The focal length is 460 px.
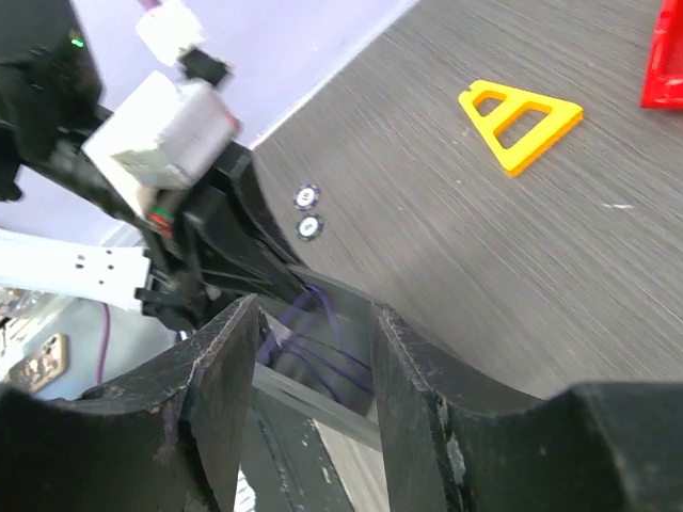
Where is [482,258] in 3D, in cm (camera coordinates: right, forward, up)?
(14.6, 48.5, -0.3)

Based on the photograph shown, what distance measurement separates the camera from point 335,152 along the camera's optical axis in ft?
2.108

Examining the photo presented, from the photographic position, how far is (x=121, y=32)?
0.598m

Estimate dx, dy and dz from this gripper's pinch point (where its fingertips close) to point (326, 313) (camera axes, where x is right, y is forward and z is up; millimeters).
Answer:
(-2, 172, -22)

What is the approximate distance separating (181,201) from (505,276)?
0.344m

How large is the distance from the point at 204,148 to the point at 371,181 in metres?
0.412

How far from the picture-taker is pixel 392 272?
1.733ft

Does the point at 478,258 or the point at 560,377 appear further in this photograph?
the point at 478,258

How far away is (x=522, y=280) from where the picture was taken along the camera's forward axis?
45.8 centimetres

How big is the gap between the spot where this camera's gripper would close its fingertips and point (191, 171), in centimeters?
8.9

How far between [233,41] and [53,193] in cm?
36.8

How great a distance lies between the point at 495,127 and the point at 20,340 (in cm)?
88.4

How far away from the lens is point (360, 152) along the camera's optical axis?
621 millimetres

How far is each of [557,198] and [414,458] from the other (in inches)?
17.84

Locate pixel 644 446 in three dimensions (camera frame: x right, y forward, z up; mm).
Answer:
(21, 32, -13)

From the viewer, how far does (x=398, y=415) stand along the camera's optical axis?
3.74 inches

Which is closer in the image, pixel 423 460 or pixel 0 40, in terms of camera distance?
pixel 423 460

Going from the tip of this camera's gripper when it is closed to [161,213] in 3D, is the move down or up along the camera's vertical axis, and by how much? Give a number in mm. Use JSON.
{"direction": "up", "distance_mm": 38}

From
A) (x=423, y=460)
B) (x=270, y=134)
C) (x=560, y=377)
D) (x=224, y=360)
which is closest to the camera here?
(x=423, y=460)

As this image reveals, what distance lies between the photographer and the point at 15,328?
855 mm

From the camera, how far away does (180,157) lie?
18.7 cm

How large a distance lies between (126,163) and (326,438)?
1.251 feet

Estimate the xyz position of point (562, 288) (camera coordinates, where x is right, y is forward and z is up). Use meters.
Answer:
(0.206, 0.437, -0.030)

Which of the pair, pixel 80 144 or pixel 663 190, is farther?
pixel 663 190

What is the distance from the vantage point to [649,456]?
0.032m

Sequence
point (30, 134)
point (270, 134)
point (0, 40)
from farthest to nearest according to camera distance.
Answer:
point (270, 134) → point (30, 134) → point (0, 40)

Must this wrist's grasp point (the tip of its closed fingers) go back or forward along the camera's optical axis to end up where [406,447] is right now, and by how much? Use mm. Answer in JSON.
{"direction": "back", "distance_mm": 63}
